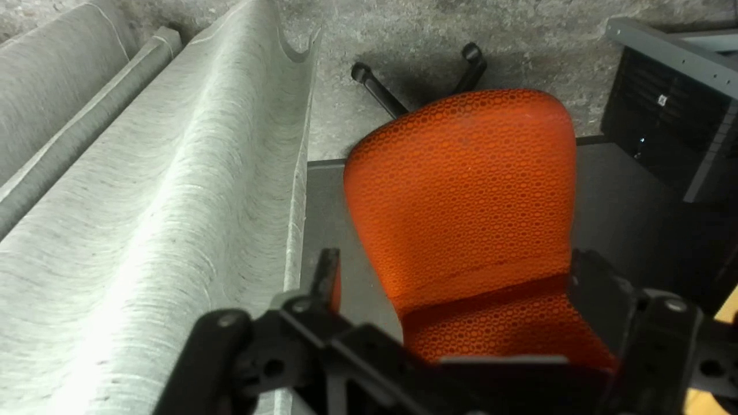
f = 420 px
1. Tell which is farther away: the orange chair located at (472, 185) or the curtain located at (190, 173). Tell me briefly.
The orange chair lies farther out.
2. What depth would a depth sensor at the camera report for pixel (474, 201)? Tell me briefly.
It's roughly 0.944m from the lens.
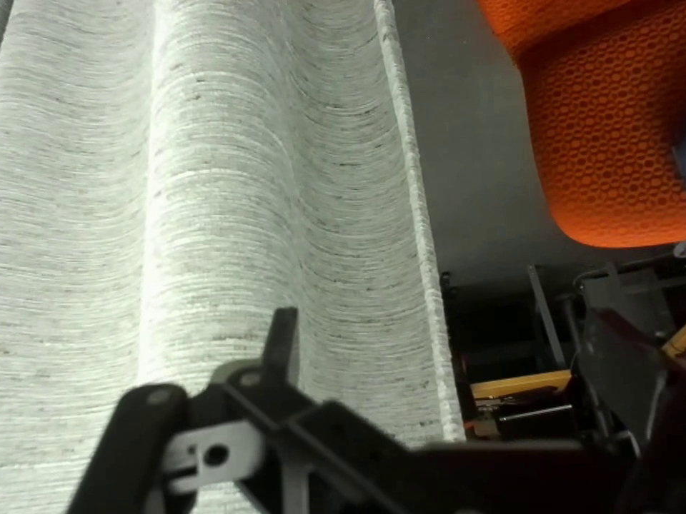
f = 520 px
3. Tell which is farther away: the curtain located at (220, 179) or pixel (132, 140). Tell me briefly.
Pixel (132, 140) lies farther out.
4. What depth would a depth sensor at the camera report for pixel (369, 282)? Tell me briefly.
It's roughly 0.340m from the lens.
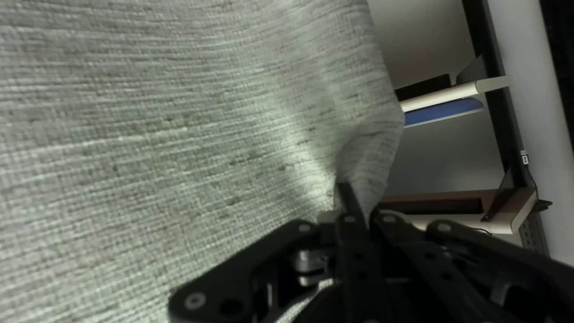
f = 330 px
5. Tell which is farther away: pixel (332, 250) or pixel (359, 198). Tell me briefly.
Pixel (359, 198) lies farther out.
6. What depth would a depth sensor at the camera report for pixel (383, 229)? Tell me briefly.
It's roughly 0.120m from the lens.
